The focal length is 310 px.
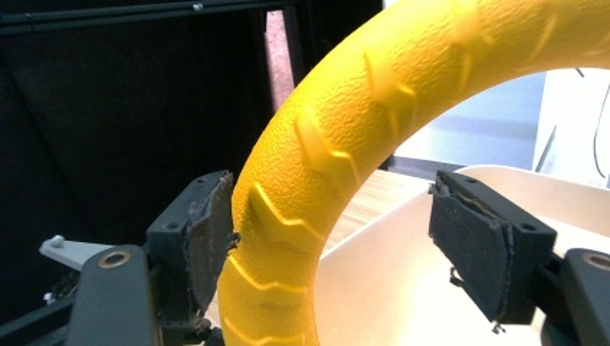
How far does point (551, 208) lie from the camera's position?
0.837ft

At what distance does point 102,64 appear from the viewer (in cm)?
90.3

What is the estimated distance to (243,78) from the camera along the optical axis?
127.5 cm

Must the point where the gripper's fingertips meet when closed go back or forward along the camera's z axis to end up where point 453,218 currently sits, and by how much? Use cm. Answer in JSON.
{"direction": "back", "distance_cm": 2.2}

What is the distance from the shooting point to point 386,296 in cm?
25.0

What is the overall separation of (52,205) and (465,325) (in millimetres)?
1055

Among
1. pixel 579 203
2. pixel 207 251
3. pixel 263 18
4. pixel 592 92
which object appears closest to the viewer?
pixel 207 251

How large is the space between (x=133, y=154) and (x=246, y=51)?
0.598 metres

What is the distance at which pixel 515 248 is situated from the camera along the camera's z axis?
2.74 inches

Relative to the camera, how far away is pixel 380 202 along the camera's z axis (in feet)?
1.699

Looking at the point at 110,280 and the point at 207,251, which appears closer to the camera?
the point at 110,280

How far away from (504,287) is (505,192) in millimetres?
240

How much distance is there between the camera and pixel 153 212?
3.601 feet

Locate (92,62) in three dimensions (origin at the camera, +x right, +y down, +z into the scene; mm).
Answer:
(-604, -313, 886)

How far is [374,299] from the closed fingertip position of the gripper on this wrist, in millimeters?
165

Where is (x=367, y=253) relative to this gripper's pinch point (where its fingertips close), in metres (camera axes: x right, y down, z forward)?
(0.037, 0.051, 0.113)

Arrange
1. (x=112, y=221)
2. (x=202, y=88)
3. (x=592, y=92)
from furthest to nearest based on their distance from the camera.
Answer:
(x=592, y=92) > (x=202, y=88) > (x=112, y=221)

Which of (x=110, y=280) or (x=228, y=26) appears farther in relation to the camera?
(x=228, y=26)

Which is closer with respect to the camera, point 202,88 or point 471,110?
point 202,88

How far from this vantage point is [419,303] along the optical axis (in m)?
0.283

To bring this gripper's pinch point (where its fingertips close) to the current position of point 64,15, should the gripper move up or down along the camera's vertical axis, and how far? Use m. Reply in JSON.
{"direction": "up", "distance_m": 0.388}

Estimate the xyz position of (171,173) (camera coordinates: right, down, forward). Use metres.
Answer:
(-0.474, 0.004, 1.117)

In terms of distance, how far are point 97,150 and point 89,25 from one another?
35.1 cm

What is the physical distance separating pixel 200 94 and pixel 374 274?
1.068m

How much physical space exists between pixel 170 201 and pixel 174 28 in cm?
59.2

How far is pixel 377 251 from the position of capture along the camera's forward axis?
0.232 m

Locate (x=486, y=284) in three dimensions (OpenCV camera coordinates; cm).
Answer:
(4.6, 2.8, 7.8)
